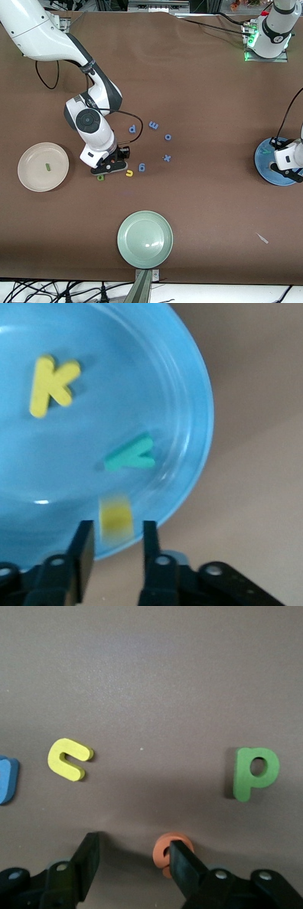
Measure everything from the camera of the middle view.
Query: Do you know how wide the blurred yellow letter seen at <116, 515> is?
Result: 0.022 meters.
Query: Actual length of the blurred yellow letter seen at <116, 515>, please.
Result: 0.032 meters.
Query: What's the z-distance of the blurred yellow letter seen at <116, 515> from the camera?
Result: 0.197 meters.
